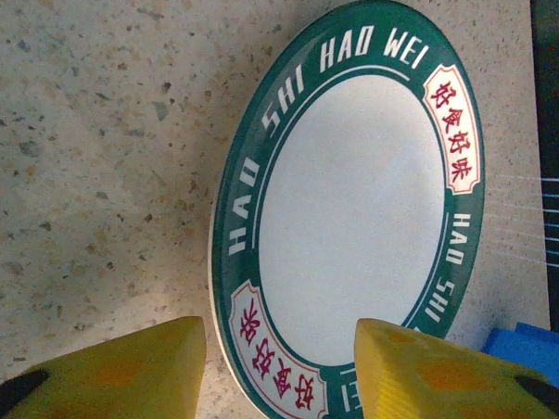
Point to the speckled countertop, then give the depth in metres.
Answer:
(90,121), 0.094 metres

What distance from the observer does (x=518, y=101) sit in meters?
0.280

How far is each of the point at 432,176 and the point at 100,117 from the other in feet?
0.541

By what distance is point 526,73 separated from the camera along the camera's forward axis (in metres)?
0.282

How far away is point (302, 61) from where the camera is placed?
117 mm

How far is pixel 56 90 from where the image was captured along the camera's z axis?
0.289 ft

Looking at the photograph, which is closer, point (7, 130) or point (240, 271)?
point (7, 130)

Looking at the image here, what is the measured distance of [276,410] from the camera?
130 millimetres

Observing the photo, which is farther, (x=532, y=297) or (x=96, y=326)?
(x=532, y=297)

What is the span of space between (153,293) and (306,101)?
0.083 meters

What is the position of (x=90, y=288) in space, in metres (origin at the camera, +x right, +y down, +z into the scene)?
(-0.053, 0.022, 0.100)

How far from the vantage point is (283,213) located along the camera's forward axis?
13.4 cm

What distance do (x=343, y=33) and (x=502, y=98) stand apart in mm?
194

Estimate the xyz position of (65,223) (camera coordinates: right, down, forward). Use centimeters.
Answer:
(-5.7, 0.4, 9.4)

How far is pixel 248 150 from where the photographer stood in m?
0.108

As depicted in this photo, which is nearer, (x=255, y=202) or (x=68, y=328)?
(x=68, y=328)

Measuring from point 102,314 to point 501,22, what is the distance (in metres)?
0.292

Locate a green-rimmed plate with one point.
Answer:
(349, 215)

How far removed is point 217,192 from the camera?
104 millimetres
